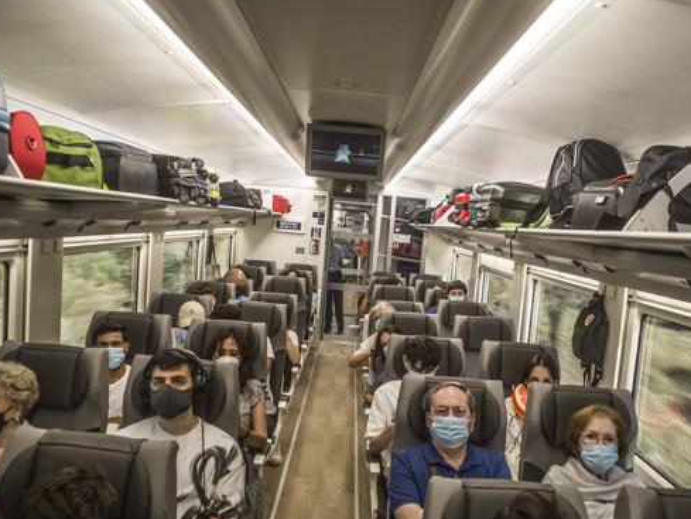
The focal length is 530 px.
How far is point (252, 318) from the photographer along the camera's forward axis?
494 cm

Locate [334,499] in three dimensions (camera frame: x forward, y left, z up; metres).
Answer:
(4.27, 0.09, -1.94)

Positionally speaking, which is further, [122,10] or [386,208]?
[386,208]

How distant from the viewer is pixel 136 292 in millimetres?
6265

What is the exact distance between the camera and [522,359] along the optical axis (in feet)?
12.3

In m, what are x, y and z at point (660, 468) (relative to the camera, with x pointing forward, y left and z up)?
(3.39, -2.10, -1.39)

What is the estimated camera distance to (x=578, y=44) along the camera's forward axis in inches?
87.9

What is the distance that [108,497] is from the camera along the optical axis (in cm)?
179

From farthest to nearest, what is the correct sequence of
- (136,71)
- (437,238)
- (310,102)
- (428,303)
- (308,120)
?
(437,238), (428,303), (308,120), (310,102), (136,71)

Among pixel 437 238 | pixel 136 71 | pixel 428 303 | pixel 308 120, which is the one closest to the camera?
pixel 136 71

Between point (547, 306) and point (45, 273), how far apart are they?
4.83 metres

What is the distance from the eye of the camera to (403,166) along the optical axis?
7718mm

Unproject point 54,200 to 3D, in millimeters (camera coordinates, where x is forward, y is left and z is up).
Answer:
(3491, 1847, 379)

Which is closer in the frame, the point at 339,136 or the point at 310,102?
the point at 310,102

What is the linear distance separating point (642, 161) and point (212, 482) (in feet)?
7.93

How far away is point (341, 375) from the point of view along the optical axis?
7.59 meters

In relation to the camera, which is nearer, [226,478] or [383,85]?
[226,478]

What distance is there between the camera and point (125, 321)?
4.15 metres

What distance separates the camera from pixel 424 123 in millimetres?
4442

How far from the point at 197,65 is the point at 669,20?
2.52 m

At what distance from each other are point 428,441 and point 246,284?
4.81 meters

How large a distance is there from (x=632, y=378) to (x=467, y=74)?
2.50m

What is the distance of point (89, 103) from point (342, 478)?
3611mm
